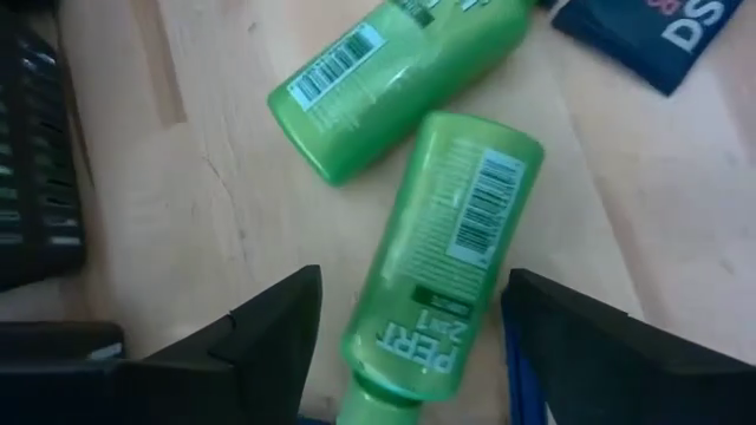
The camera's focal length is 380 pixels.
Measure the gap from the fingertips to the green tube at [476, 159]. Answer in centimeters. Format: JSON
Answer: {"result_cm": 3.8}
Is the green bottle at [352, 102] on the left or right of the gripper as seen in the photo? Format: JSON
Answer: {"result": "left"}
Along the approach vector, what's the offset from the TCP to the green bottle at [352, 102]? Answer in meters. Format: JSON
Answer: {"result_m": 0.021}
